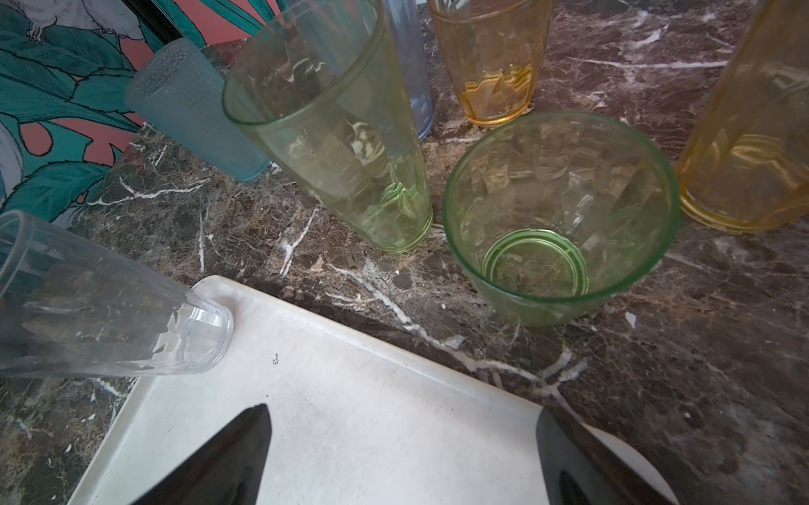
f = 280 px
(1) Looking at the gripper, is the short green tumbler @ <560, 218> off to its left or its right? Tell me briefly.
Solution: To grasp the short green tumbler @ <560, 218>, the jaws have to slide right.
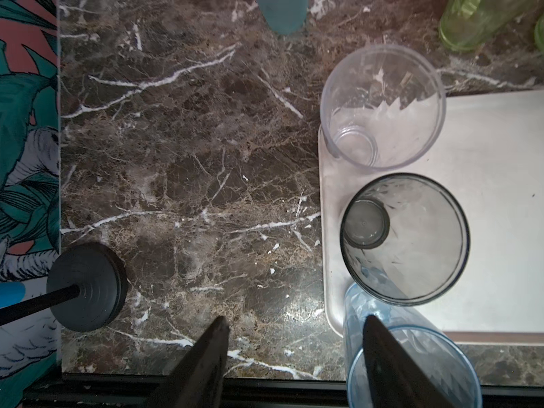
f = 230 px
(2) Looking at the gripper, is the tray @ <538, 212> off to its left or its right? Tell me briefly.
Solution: To grasp the tray @ <538, 212>, the jaws have to slide right.
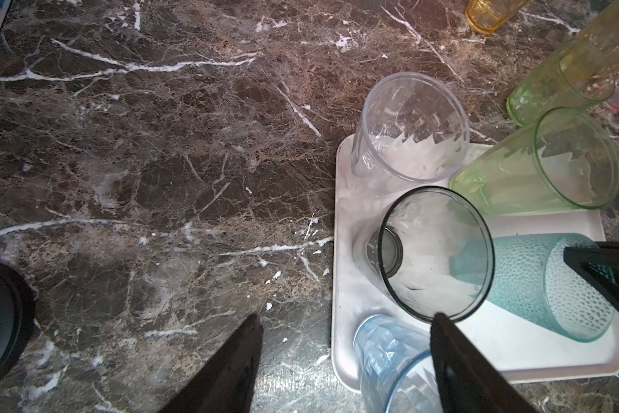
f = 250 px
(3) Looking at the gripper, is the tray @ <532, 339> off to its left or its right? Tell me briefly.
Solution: To grasp the tray @ <532, 339>, the jaws have to slide right.
